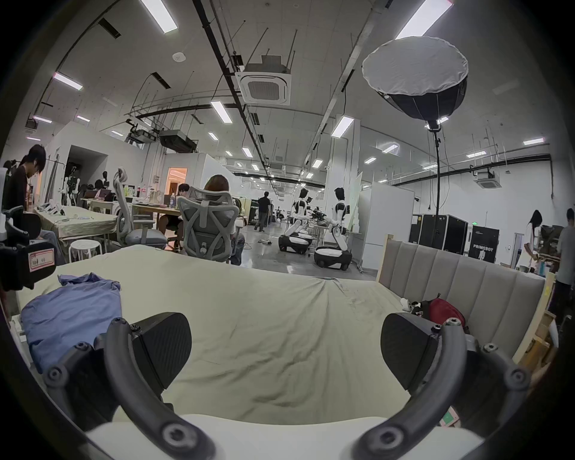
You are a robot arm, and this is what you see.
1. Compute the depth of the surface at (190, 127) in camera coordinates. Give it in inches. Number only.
227
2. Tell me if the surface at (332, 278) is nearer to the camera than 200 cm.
Yes
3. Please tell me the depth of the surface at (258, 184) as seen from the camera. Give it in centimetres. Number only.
756
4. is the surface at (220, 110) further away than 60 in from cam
Yes
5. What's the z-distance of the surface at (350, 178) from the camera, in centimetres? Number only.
571
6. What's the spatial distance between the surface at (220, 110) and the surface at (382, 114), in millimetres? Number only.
5176
